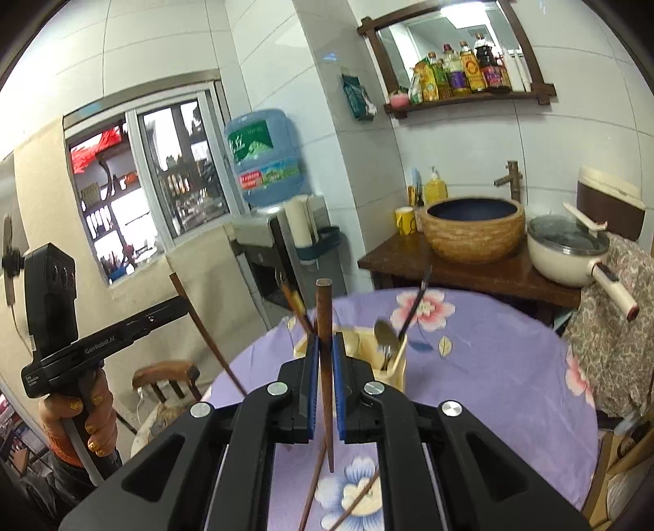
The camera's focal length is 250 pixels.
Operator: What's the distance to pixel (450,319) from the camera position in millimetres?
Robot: Approx. 508 millimetres.
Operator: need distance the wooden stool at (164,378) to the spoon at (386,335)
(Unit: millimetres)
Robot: Approx. 654 millimetres.
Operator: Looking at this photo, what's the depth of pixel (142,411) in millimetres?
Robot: Approx. 743 millimetres.
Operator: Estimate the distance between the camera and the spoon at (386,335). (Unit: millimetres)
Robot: Approx. 301 millimetres.
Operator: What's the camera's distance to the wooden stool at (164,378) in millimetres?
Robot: Approx. 576 millimetres.
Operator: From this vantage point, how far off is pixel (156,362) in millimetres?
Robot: Approx. 882 millimetres.
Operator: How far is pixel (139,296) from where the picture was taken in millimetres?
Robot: Approx. 828 millimetres.
